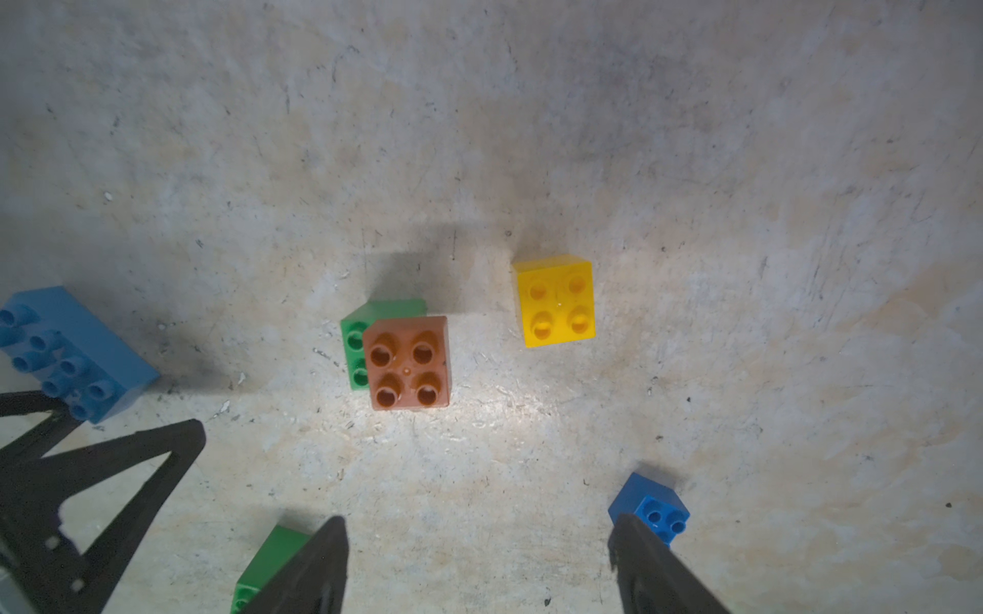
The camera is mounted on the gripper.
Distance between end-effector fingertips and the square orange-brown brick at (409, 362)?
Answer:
~2.5 inches
